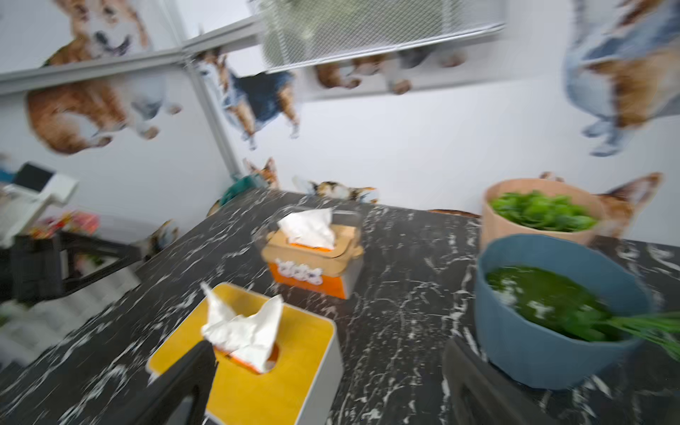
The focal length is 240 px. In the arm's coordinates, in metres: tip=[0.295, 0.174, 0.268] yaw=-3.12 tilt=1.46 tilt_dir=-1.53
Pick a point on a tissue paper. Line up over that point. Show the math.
Tissue paper: pixel (244, 337)
Going straight down, the gripper lands: below the image
Error right in the image ≈ -0.134 m
Error up in the image ≈ 0.112 m
Image right, in the arm's axes = (cos(yaw), sin(yaw)) = (cos(-3.12), sin(-3.12)) = (-1.000, -0.022)
Image up, in the arm's axes = (-sin(yaw), cos(yaw)) = (0.022, -1.000)
Move = error right × image right + error up × image up = -0.134 × (-1.000, -0.022) + 0.112 × (0.022, -1.000) = (0.136, -0.109) m
Target = tip + move = (0.295, 0.174) + (0.136, -0.109) = (0.431, 0.065) m
Distance to move = √(0.136² + (-0.109)²) = 0.174 m
Lined up before moving (within 0.02 m)? 0.174 ≥ 0.02, so no
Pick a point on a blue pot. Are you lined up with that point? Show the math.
Blue pot: pixel (549, 360)
Going straight down, the gripper lands: below the image
Error right in the image ≈ 0.185 m
Error up in the image ≈ 0.073 m
Image right, in the arm's axes = (cos(yaw), sin(yaw)) = (cos(-3.12), sin(-3.12)) = (-1.000, -0.022)
Image up, in the arm's axes = (-sin(yaw), cos(yaw)) = (0.022, -1.000)
Move = error right × image right + error up × image up = 0.185 × (-1.000, -0.022) + 0.073 × (0.022, -1.000) = (-0.183, -0.077) m
Target = tip + move = (0.295, 0.174) + (-0.183, -0.077) = (0.112, 0.097) m
Distance to move = √((-0.183)² + (-0.077)²) = 0.199 m
Lined up (within 0.02 m)? 0.199 ≥ 0.02, so no
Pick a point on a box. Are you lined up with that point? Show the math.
Box: pixel (322, 270)
Going straight down, the gripper lands: below the image
Error right in the image ≈ -0.049 m
Error up in the image ≈ 0.229 m
Image right, in the arm's axes = (cos(yaw), sin(yaw)) = (cos(-3.12), sin(-3.12)) = (-1.000, -0.022)
Image up, in the arm's axes = (-sin(yaw), cos(yaw)) = (0.022, -1.000)
Move = error right × image right + error up × image up = -0.049 × (-1.000, -0.022) + 0.229 × (0.022, -1.000) = (0.054, -0.228) m
Target = tip + move = (0.295, 0.174) + (0.054, -0.228) = (0.349, -0.054) m
Distance to move = √(0.054² + (-0.228)²) = 0.234 m
Lined up (within 0.02 m)? 0.234 ≥ 0.02, so no
